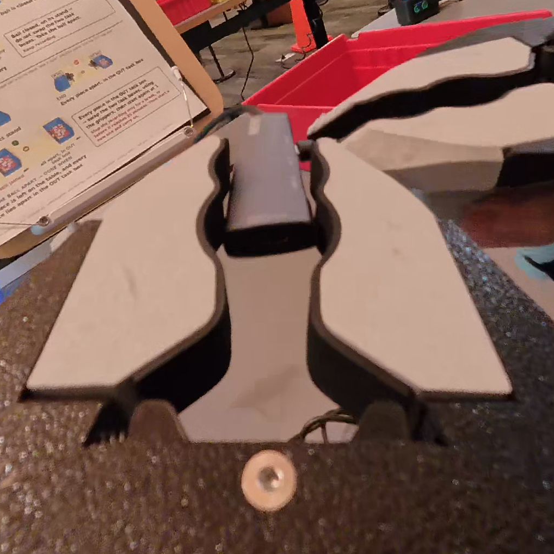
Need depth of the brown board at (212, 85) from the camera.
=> approx. 0.541 m
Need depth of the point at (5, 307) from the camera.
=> approx. 0.076 m
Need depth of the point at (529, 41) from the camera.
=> approx. 0.156 m
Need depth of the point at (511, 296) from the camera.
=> approx. 0.079 m
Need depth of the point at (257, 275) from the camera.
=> approx. 0.442 m
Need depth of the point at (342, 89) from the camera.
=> approx. 0.613 m
